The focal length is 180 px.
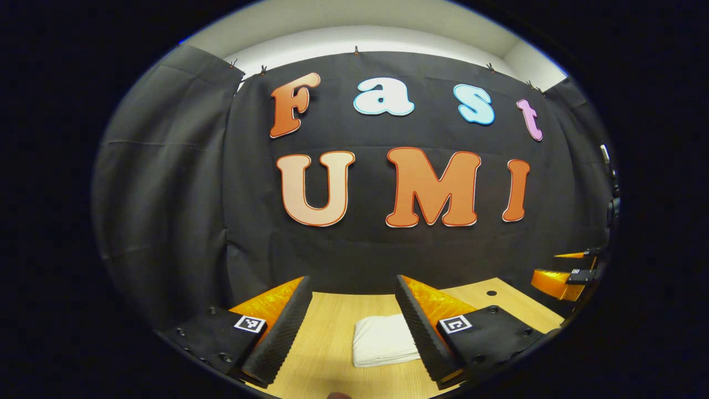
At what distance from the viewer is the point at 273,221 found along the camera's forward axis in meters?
0.610

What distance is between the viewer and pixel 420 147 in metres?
0.522

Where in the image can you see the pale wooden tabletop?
(332,327)

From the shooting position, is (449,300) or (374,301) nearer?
(449,300)

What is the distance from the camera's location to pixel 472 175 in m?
0.492

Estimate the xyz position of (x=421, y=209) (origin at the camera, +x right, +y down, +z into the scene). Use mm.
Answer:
(213, 25, 532)

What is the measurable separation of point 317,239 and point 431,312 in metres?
0.543

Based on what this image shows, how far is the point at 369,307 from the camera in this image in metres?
0.521

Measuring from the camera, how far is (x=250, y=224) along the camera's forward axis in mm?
618

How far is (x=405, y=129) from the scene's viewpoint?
523 millimetres

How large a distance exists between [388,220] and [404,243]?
0.354 feet

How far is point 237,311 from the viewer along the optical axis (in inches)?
2.62

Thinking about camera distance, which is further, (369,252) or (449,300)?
(369,252)

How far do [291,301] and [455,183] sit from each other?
0.577 m

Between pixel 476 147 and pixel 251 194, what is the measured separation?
84.6 cm

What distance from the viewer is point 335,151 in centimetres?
54.5

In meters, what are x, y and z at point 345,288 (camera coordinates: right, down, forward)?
(-0.031, 0.378, 0.611)
